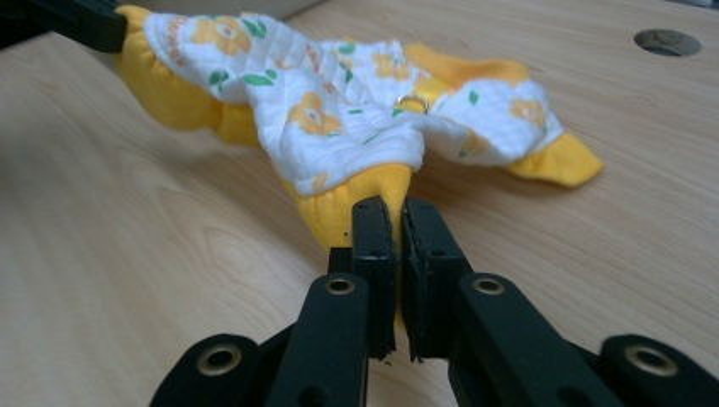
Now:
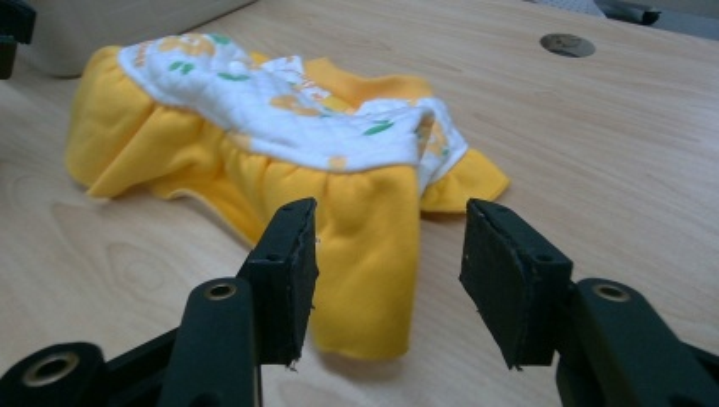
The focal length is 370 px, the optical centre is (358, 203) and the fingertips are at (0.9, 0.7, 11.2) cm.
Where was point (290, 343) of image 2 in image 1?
[388, 338]
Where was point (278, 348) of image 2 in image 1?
[379, 342]
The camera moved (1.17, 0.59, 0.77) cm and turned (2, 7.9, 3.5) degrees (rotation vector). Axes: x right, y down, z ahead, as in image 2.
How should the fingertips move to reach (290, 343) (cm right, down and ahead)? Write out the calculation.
Match in image 1: (388, 338)
Lens distortion: small
Corrected for the turn = (388, 338) rotated by (-2, -7.9, -3.5) degrees = (346, 352)
Shift in x = 346 - 290 = 56 px
Pixels from centre = 346 - 358 = -12 px
Depth = (focal length * move right - pixels from centre * move ahead) / shift = (370 * 1.17 - (-12) * 0.77) / 56 = (432.9 - (-9.24)) / 56 = 442.14 / 56 = 7.9 cm
Right of the camera = (x - centre x) * depth / focal length = (290 - 358) * 7.9 / 370 = -1.5 cm
Down from the camera = (y - centre y) * depth / focal length = (343 - 203) * 7.9 / 370 = 3.0 cm
Offset = (right, down, depth) - fingertips = (-1.5, 3.0, 7.9) - (0.9, 0.7, 11.2) = (-2.4, 2.3, -3.3) cm
Is that point where the fingertips would close? maybe
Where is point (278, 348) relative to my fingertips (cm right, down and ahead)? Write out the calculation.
Match in image 1: (379, 342)
Lens distortion: small
Corrected for the turn = (379, 342) rotated by (-2, -7.9, -3.5) degrees = (337, 357)
Shift in x = 337 - 278 = 59 px
Pixels from centre = 337 - 358 = -21 px
Depth = (focal length * move right - pixels from centre * move ahead) / shift = (370 * 1.17 - (-21) * 0.77) / 59 = (432.9 - (-16.17)) / 59 = 449.07 / 59 = 7.6 cm
Right of the camera = (x - centre x) * depth / focal length = (278 - 358) * 7.6 / 370 = -1.6 cm
Down from the camera = (y - centre y) * depth / focal length = (348 - 203) * 7.6 / 370 = 3.0 cm
Offset = (right, down, depth) - fingertips = (-1.6, 3.0, 7.6) - (0.9, 0.7, 11.2) = (-2.5, 2.3, -3.6) cm
Is that point where the fingertips would close? maybe
